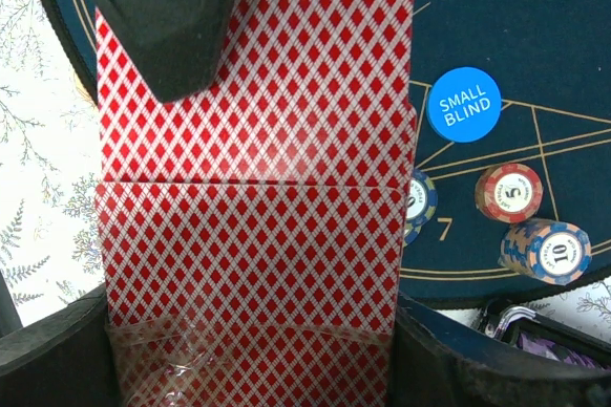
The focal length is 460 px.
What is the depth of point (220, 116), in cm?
8.8
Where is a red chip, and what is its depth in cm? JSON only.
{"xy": [508, 192], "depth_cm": 30.4}
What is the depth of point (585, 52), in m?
0.31
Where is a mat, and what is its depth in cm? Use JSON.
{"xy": [555, 36], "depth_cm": 30.7}
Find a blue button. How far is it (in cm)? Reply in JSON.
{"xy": [464, 104], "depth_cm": 30.6}
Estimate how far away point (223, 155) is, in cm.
8.9
